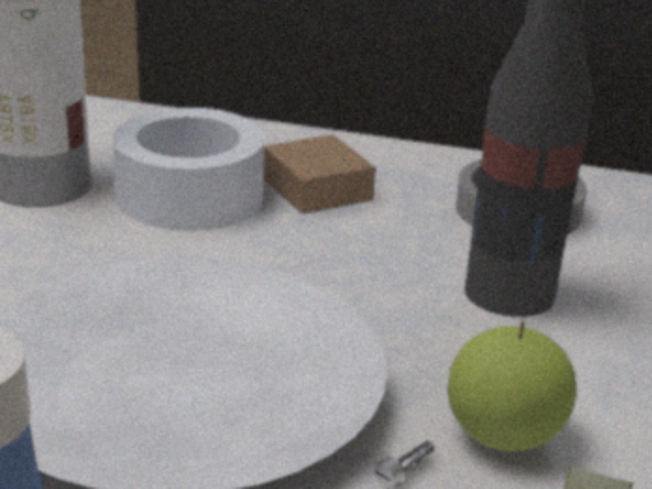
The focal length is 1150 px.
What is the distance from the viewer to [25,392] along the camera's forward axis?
0.263 m

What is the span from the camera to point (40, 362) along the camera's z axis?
0.648m

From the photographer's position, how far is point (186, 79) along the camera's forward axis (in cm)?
125.0

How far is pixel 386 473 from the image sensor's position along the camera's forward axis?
1.880ft

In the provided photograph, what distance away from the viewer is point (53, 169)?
0.828 metres
